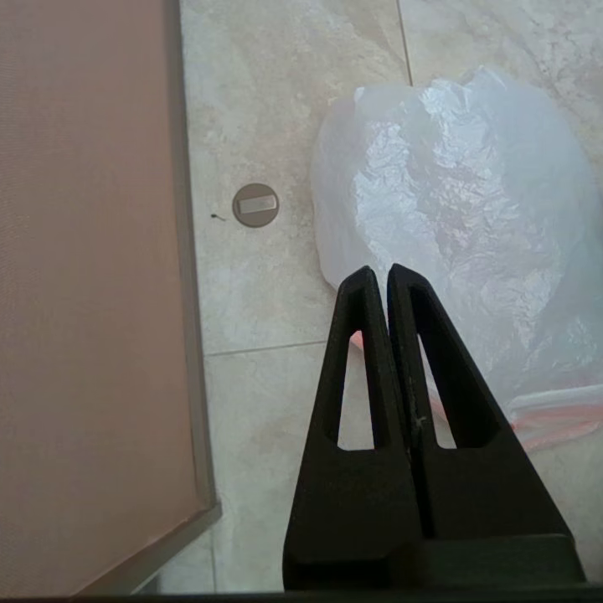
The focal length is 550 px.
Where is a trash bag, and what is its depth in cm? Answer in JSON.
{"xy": [455, 191], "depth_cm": 54.0}
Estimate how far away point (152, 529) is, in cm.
46.2
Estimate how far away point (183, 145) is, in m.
0.695
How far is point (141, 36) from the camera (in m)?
0.592
